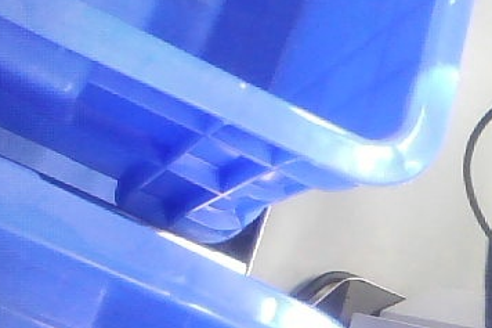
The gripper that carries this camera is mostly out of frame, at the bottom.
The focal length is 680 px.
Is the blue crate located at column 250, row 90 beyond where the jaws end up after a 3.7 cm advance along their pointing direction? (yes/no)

yes

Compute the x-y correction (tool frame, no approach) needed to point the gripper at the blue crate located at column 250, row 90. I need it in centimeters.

right 0.7 / up 1.4

